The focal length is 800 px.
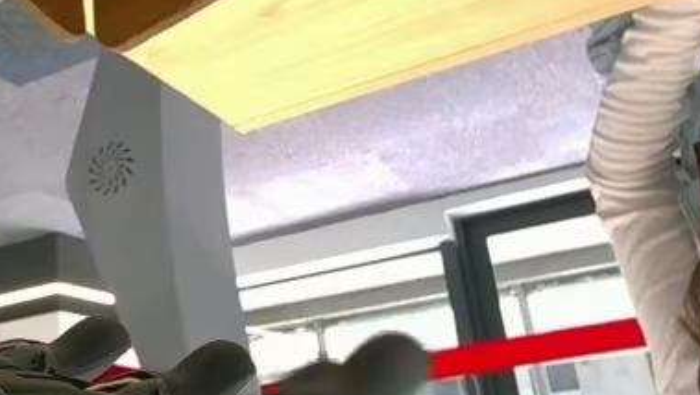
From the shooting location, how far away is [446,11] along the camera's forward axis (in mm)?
487

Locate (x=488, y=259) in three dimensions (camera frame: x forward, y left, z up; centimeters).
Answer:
(363.8, -57.9, -26.5)

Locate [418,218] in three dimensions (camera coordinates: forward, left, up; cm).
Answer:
(355.6, -27.6, -8.9)

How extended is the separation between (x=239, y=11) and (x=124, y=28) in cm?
26.0

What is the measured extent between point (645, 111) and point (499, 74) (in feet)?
5.512

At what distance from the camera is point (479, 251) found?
11.862 ft

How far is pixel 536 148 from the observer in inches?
121.55

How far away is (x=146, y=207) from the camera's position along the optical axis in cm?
121.2

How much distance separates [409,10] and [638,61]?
1.118 feet

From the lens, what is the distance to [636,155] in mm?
797

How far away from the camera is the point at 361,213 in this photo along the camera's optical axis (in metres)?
3.606

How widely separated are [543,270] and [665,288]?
3.025 m

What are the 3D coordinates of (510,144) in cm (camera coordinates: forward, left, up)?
(299.3, -55.6, 19.2)

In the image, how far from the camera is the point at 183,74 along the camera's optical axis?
0.505 m

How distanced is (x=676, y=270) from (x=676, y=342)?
6.3cm

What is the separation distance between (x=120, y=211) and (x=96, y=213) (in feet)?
0.151

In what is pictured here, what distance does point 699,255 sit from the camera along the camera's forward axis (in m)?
0.750

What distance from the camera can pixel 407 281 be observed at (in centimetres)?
394.8
